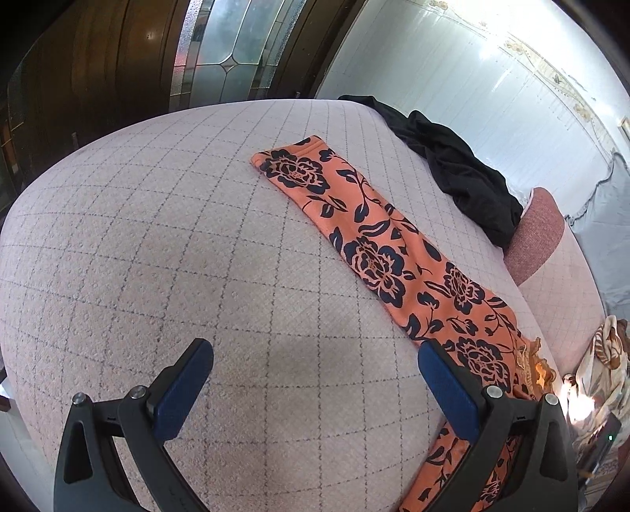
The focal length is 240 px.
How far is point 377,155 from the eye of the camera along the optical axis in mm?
359

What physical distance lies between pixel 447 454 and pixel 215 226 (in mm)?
262

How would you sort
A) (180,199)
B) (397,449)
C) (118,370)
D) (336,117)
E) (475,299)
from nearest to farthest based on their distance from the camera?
(118,370)
(397,449)
(180,199)
(475,299)
(336,117)

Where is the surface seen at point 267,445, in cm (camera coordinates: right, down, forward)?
(-2.6, 10.0, 11.1)

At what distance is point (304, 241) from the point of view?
200 millimetres

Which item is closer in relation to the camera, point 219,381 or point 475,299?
point 219,381

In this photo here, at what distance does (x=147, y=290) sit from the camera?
0.128 meters

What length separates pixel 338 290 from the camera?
0.614 ft

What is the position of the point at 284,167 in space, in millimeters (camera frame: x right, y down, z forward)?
(-30, -104, 231)

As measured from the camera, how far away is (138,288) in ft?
0.412

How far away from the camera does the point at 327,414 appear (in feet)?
0.438

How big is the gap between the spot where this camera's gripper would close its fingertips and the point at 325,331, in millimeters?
36

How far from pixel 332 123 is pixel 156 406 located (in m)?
0.435

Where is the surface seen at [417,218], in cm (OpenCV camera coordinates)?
(13.9, -6.9, 30.0)

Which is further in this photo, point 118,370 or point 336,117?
point 336,117

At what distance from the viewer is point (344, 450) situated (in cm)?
12.3

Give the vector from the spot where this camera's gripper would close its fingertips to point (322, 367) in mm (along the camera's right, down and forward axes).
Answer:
(6, 29, 19)

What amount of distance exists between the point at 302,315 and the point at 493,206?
43.3 cm

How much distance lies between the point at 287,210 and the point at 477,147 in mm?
768

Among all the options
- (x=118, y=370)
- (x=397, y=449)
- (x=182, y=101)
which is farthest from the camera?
(x=182, y=101)

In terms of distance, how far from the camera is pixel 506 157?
534 mm

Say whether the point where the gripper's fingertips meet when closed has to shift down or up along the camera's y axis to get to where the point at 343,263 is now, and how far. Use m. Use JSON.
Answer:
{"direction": "up", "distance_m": 0.040}

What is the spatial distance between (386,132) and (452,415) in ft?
1.659

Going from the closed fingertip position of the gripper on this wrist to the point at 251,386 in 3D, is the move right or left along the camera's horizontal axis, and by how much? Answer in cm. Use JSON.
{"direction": "left", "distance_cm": 3.6}

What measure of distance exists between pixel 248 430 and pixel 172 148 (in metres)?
0.258

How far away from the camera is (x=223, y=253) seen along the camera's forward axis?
6.46 inches

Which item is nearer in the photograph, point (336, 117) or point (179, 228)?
point (179, 228)
